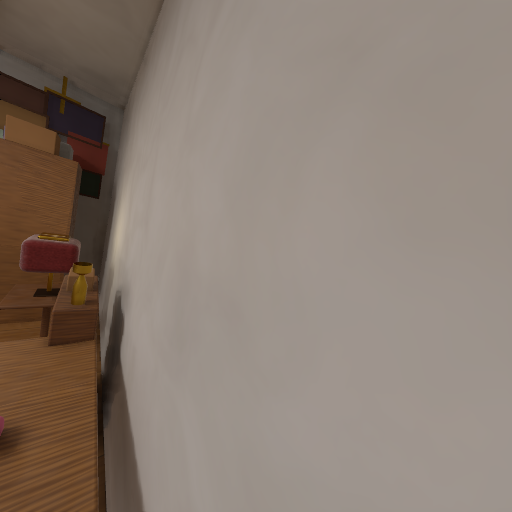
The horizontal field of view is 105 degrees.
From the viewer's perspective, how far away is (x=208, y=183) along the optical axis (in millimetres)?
495

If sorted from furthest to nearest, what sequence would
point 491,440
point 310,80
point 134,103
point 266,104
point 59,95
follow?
point 59,95 → point 134,103 → point 266,104 → point 310,80 → point 491,440

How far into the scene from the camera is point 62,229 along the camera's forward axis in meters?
2.13

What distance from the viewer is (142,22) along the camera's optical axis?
149.9cm

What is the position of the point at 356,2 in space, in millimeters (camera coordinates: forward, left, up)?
(237, -122, 308)

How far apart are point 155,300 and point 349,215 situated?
0.74m

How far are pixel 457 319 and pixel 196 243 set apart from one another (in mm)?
485

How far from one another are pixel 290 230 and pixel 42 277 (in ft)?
9.95

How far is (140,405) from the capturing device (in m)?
0.74

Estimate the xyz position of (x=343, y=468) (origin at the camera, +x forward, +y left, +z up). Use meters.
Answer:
(0.194, -0.087, -0.212)

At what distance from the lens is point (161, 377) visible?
1.977 ft

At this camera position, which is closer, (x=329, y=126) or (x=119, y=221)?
(x=329, y=126)

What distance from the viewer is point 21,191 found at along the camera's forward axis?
189.2cm

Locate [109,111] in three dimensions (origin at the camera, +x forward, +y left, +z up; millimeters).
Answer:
(2961, 2229, 2198)

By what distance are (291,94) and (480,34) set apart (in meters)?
0.21

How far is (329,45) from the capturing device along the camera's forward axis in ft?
0.85

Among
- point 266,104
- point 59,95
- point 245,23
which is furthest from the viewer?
point 59,95

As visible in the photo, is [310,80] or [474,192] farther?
[310,80]

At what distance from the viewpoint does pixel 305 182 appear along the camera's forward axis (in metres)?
0.27

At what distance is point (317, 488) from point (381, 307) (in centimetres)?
21.2

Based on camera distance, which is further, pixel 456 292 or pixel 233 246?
pixel 233 246

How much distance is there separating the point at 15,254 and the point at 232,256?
2865mm

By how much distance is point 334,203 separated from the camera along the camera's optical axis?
0.758 ft
